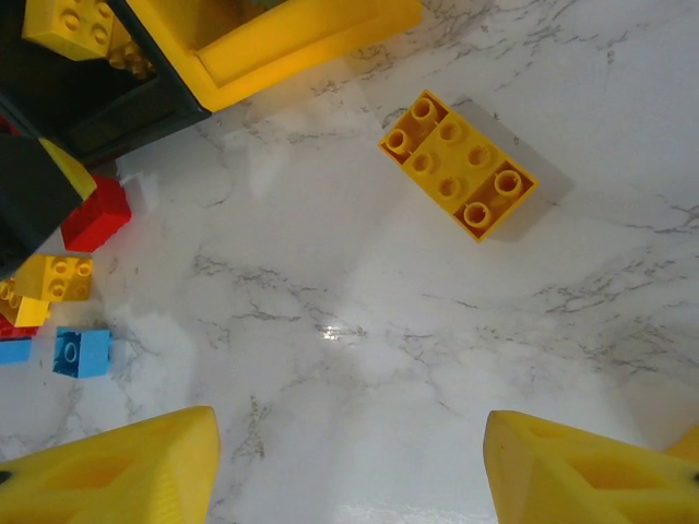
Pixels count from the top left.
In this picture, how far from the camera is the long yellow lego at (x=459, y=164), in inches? 6.7 inches
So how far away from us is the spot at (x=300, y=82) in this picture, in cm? 23.7 centimeters
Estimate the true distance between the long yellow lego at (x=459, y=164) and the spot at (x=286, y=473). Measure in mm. 176 millimeters
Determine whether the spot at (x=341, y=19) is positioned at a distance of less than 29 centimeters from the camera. yes
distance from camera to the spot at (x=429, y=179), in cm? 17.7 centimeters
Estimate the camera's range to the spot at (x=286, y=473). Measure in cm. 22.4 centimeters
